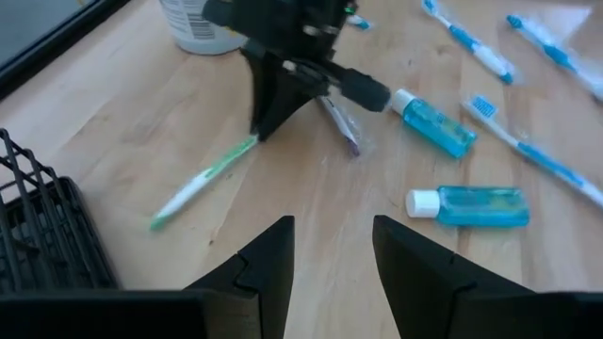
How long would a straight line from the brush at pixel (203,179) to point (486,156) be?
26.6 cm
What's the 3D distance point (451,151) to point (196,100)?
26.8 cm
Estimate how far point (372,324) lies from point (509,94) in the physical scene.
29.5 cm
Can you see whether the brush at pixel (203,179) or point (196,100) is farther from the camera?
Point (196,100)
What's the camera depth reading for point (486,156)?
28.9 cm
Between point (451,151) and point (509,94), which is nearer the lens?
Point (451,151)
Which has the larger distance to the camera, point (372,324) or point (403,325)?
Point (372,324)
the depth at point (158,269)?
22.9 cm
